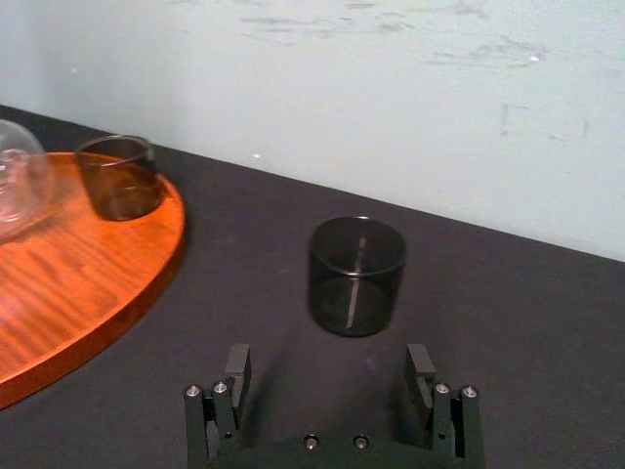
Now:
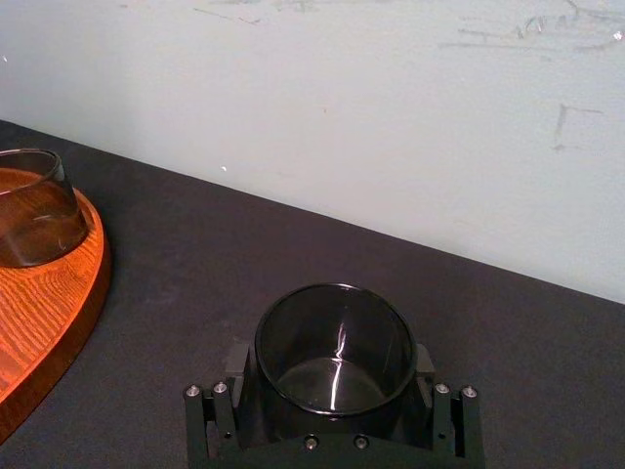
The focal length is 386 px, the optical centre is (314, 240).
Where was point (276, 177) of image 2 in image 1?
[300, 161]
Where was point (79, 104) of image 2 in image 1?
[138, 106]
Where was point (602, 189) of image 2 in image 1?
[534, 161]
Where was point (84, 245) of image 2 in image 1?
[163, 207]
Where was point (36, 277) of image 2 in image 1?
[132, 226]
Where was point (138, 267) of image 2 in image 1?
[204, 222]
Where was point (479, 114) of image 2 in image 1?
[449, 110]
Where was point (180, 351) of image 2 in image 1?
[246, 270]
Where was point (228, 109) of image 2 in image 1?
[264, 109]
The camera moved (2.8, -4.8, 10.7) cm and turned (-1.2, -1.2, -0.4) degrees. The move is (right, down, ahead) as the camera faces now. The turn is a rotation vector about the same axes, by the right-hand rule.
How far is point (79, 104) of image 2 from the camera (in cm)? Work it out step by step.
Same point in image 1: (138, 106)
Lens distortion: small
Corrected for the turn = (138, 106) rotated by (1.2, 1.2, 0.4) degrees = (147, 97)
Disparity in x = 147 - 79 = 68 px
Pixels from centre = 147 - 314 = -167 px
Depth = (focal length * move right - pixels from centre * move ahead) / disparity = (386 * 2.8 - (-167) * 10.7) / 68 = (1080.8 - (-1786.9)) / 68 = 2867.7 / 68 = 42.2 cm
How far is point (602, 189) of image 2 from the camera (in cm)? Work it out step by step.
Same point in image 1: (534, 161)
Lens distortion: small
Corrected for the turn = (534, 161) rotated by (1.2, 1.2, 0.4) degrees = (546, 153)
Disparity in x = 546 - 602 = -56 px
Pixels from centre = 546 - 314 = 232 px
Depth = (focal length * move right - pixels from centre * move ahead) / disparity = (386 * 2.8 - 232 * 10.7) / (-56) = (1080.8 - 2482.4) / (-56) = -1401.6 / (-56) = 25.0 cm
